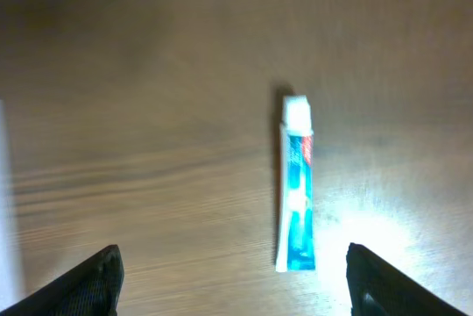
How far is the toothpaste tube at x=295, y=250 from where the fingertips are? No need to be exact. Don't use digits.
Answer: one hundred fifty-two millimetres
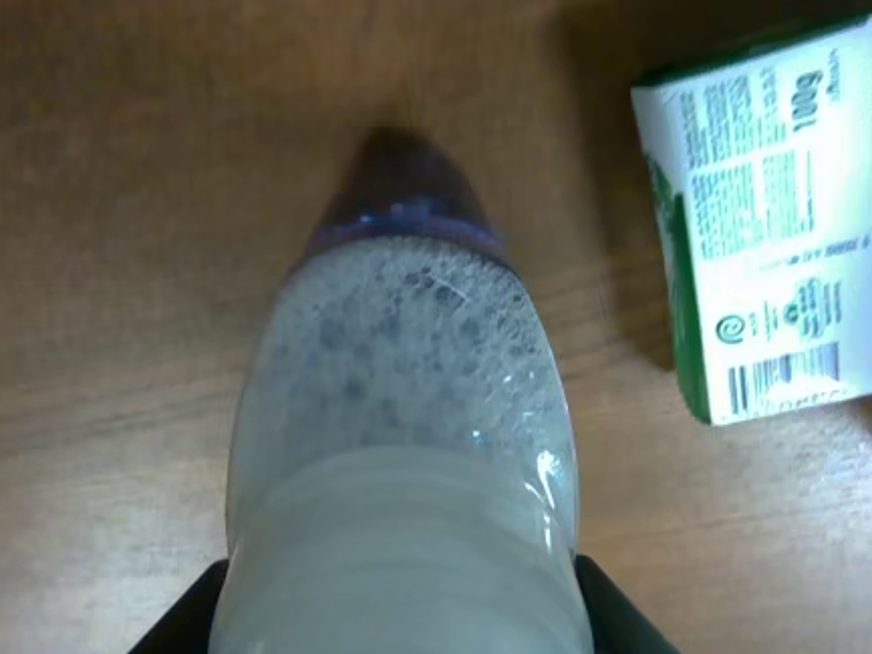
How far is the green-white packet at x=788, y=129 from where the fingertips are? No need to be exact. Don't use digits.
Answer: one hundred twenty millimetres
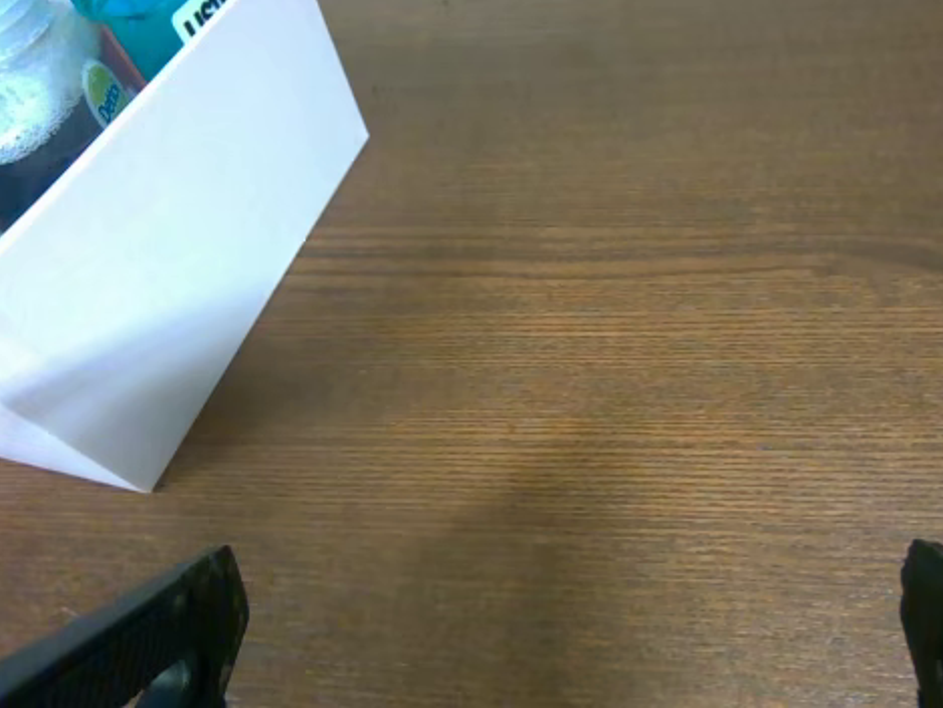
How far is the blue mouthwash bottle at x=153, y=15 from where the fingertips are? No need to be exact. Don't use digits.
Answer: two hundred sixteen millimetres
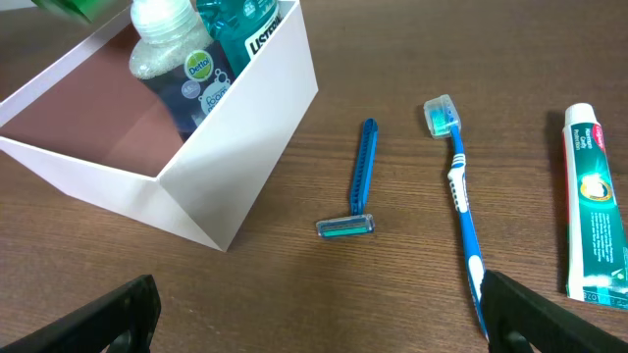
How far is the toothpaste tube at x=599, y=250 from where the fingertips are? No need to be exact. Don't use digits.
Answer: one hundred seventy-eight millimetres
